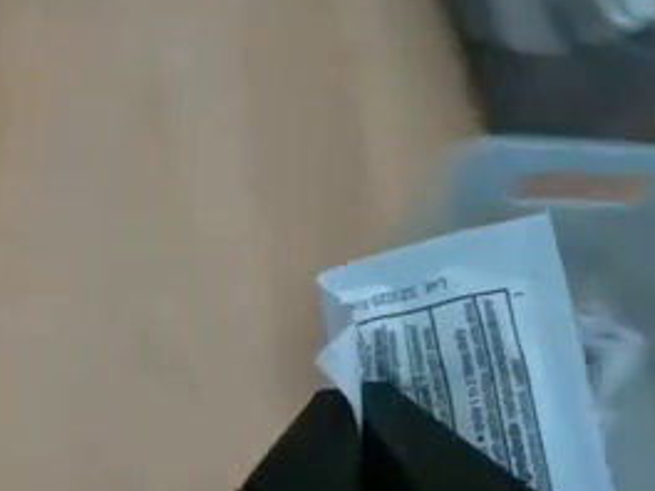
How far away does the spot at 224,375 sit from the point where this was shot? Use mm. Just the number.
257
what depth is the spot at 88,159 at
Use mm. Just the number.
269
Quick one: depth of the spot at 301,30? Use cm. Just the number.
32.5
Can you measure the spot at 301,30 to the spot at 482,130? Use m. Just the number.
0.085
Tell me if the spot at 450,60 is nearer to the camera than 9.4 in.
No.
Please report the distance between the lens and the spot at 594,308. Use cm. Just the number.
31.5
